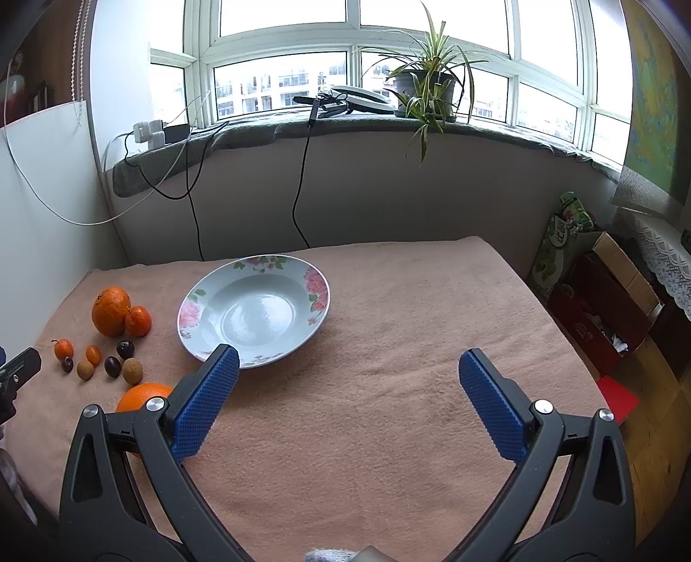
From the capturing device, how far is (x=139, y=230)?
0.490 m

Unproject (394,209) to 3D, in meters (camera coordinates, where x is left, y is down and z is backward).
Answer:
(-0.097, -0.133, -0.542)

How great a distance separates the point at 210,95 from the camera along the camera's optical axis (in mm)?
912

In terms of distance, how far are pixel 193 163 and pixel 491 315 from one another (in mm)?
568

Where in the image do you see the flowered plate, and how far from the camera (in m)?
[317,298], 0.290 m

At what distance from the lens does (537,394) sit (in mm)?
192

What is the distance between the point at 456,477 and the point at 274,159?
1.736 ft

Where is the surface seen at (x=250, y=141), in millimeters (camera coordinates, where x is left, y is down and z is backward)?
(181, -245, -429)

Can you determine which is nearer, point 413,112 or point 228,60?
point 413,112

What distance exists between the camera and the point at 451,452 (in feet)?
0.541

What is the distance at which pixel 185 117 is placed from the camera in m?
0.879

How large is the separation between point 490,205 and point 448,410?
1.741 feet

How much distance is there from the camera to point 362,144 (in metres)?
0.461

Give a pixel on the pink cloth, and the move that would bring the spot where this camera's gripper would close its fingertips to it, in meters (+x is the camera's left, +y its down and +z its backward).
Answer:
[388,346], offset (-0.041, 0.038, -0.135)

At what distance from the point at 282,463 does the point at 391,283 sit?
25.2 centimetres

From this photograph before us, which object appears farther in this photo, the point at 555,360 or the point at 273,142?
the point at 273,142

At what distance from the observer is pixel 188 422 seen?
6.2cm

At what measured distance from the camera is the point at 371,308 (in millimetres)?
311

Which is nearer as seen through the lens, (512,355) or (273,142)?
(512,355)
